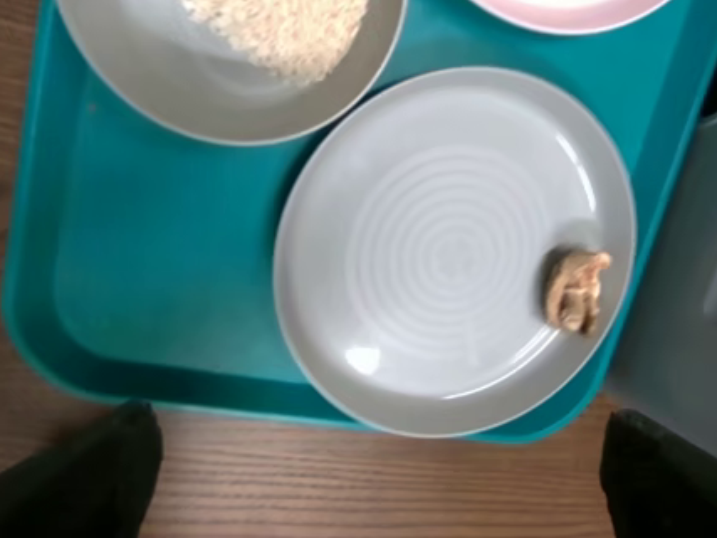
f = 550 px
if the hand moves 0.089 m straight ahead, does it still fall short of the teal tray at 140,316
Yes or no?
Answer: Yes
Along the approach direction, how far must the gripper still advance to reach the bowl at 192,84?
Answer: Approximately 0.157 m.
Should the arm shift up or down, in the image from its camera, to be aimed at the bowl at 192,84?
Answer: It has to go up to point at the bowl at 192,84.
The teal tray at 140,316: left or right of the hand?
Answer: I'd say left.
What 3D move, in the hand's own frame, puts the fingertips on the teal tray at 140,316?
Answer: The TCP reaches the teal tray at 140,316 after a tool-frame translation of 0.113 m left, 0.073 m down and 0.141 m forward.
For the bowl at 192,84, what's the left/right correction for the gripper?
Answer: Should be 0.078 m left.
